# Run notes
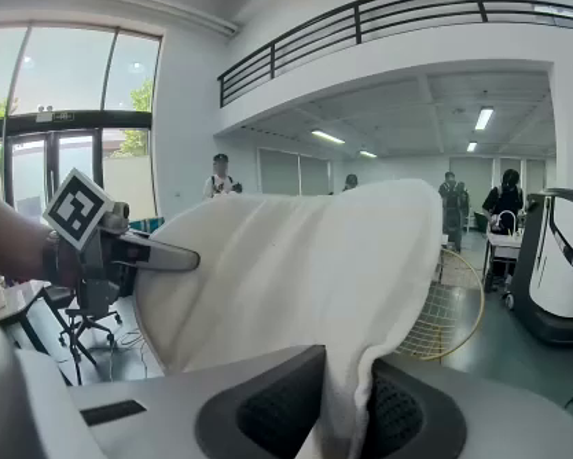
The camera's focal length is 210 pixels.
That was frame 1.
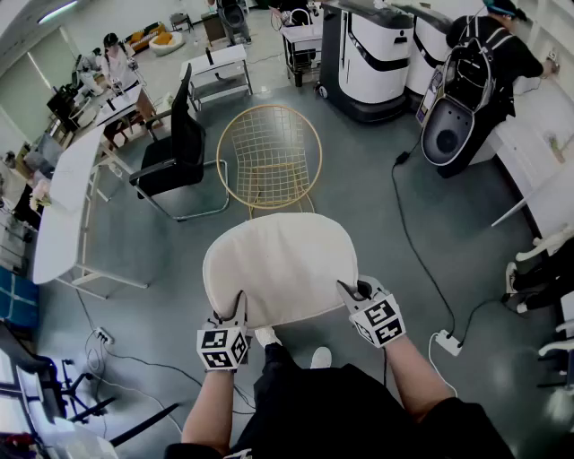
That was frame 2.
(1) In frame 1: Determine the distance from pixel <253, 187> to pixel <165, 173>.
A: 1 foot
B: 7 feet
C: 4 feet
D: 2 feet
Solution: B
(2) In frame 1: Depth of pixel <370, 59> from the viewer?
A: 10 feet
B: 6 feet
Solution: B
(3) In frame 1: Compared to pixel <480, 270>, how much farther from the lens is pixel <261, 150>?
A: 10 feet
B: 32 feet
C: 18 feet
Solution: A
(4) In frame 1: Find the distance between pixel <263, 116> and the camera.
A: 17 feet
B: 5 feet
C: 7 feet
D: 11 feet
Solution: D
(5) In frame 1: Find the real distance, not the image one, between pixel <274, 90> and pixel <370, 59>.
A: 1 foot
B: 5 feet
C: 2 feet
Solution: B
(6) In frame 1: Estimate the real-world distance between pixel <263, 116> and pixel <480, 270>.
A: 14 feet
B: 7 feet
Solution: A
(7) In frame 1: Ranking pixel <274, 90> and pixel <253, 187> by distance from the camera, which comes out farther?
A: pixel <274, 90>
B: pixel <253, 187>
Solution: B
